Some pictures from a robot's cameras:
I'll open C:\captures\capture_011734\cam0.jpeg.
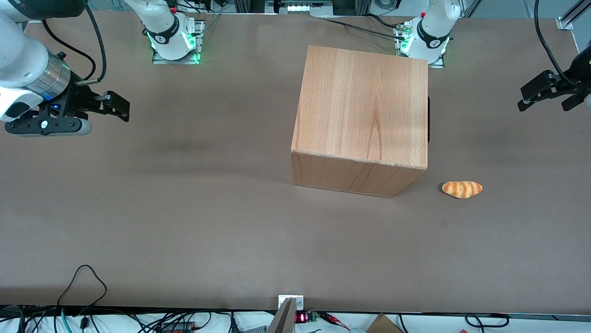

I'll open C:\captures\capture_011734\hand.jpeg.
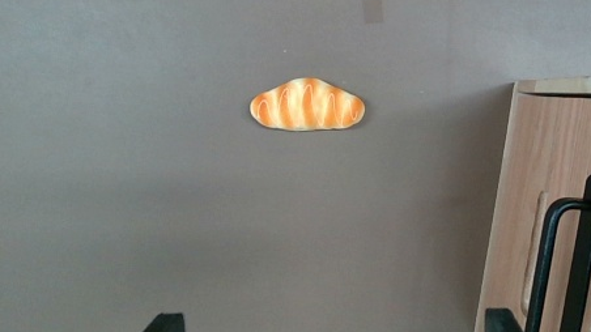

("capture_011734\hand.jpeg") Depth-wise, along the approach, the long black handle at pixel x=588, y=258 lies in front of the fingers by 195mm.
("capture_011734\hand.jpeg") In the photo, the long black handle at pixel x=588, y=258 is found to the right of the gripper.
